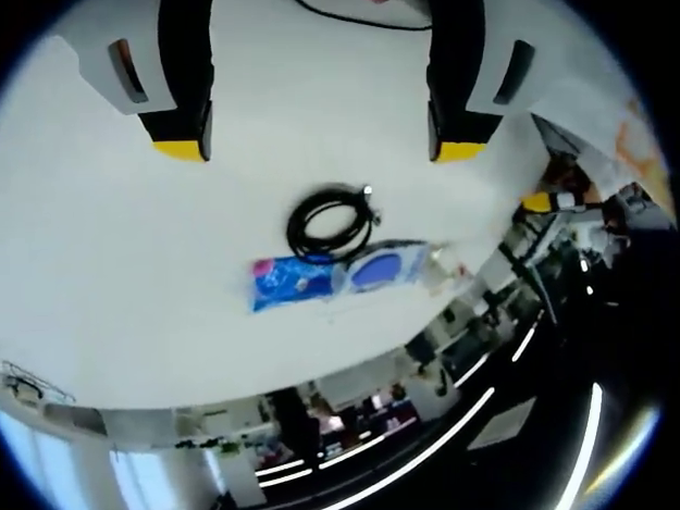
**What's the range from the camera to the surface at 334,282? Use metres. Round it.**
Roughly 0.36 m from the viewpoint.

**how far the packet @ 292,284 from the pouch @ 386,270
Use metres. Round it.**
I get 0.19 m.

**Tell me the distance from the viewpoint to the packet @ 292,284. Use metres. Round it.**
Its depth is about 0.33 m.

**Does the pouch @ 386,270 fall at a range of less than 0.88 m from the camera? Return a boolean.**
True

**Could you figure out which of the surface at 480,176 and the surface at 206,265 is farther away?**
The surface at 480,176 is the farther one.

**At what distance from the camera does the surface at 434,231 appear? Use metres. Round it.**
Maybe 0.44 m.

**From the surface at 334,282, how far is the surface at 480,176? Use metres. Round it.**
About 0.35 m, straight-line.

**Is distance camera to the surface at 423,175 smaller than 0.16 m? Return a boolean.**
False

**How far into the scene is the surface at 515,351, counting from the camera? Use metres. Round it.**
Roughly 3.61 m.

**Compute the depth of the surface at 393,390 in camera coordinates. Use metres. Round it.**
The camera is 2.47 m from the surface at 393,390.

